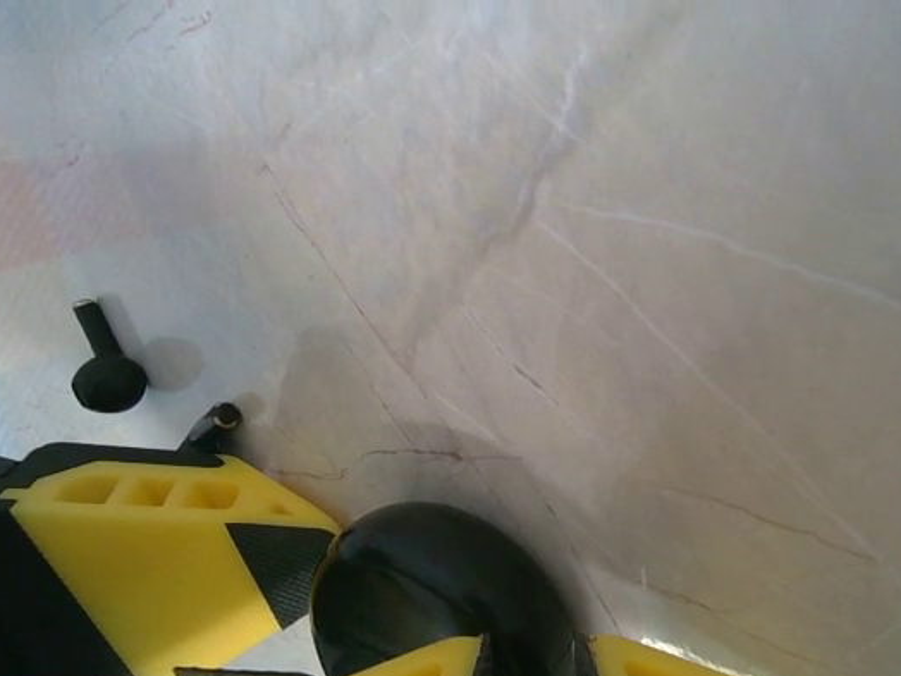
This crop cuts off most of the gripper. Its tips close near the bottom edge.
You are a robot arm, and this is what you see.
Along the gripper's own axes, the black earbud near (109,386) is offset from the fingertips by 11.0 cm left, 0.2 cm up and 9.3 cm forward.
